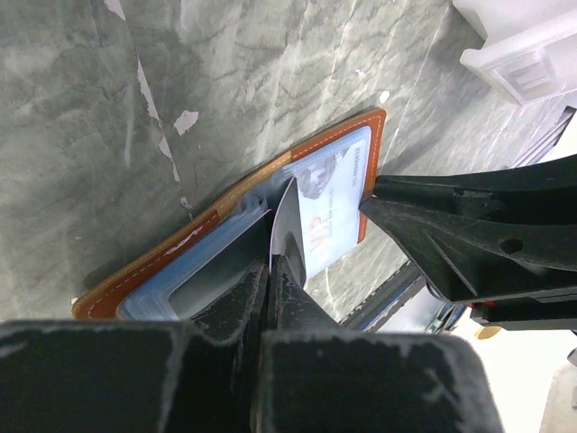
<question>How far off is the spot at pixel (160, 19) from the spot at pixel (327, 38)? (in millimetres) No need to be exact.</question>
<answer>67</answer>
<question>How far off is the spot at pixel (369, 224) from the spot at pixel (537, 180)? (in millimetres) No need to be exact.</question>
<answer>111</answer>
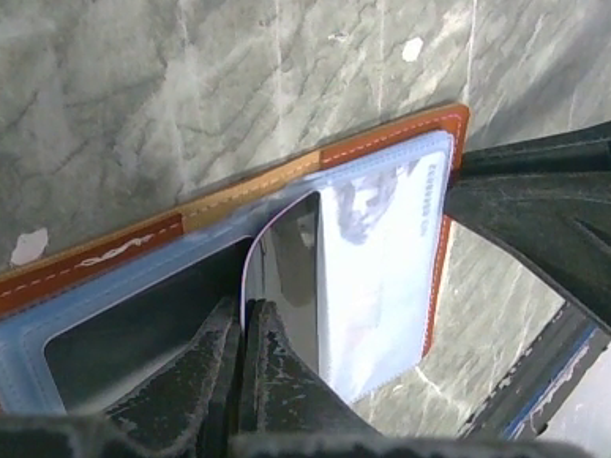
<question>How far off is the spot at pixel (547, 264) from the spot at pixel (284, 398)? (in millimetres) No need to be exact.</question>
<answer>136</answer>
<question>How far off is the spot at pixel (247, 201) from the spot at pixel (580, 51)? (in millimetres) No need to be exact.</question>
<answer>161</answer>
